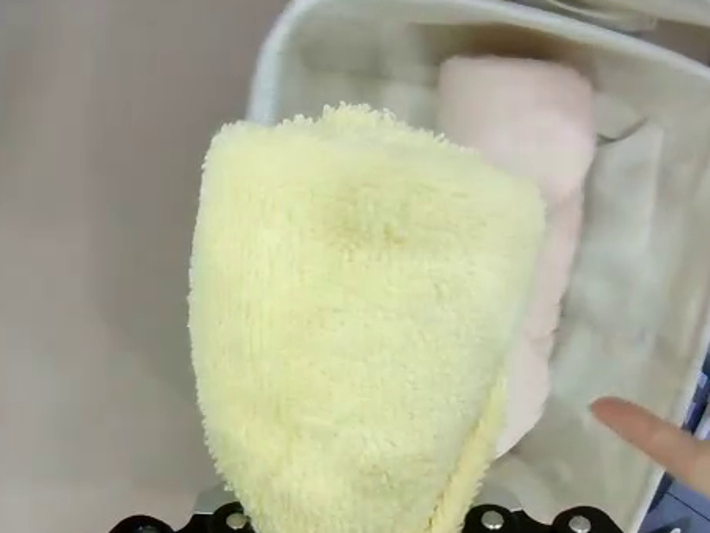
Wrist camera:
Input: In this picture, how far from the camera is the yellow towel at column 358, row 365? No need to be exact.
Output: The depth is 0.10m.
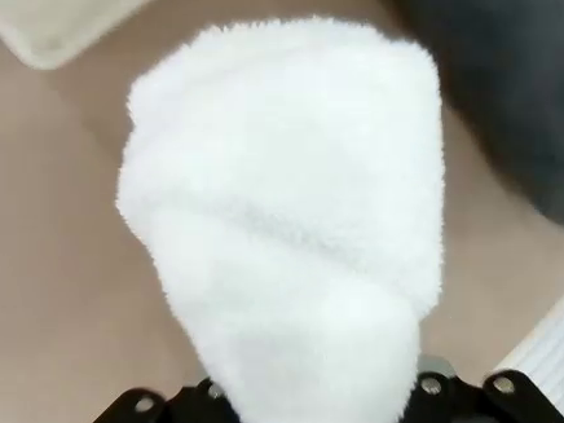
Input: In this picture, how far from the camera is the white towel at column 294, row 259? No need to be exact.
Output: The depth is 0.09m.
